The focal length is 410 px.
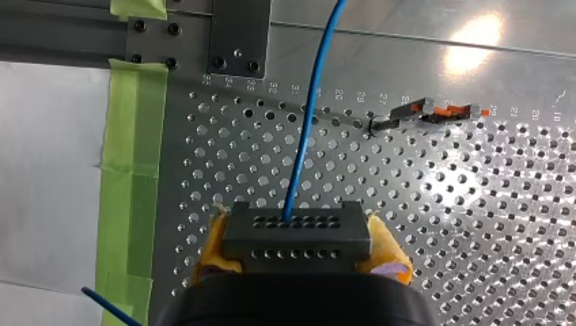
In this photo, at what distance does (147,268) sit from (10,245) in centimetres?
12.6

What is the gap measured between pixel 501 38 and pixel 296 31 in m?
0.185

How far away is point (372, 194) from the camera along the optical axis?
1.243 feet

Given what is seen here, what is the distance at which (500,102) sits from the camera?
0.373 metres

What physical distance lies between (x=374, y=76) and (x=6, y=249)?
370 millimetres

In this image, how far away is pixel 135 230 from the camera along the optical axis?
14.70 inches

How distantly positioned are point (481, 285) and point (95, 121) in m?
0.384

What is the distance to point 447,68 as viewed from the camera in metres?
0.370

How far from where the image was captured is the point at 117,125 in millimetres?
367

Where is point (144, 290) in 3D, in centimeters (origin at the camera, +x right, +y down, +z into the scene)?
(-13.3, 10.6, 37.7)

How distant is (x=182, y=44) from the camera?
364mm

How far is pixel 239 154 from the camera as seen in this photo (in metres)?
0.371

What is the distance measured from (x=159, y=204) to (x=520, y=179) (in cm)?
33.2

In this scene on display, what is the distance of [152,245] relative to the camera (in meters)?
0.375

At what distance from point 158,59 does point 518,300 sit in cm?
40.0

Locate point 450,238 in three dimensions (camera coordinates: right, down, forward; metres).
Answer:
(0.149, 0.059, 0.380)

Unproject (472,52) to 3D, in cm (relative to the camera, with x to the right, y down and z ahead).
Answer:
(16.4, -11.0, 37.0)

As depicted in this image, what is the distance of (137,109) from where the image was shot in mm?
367
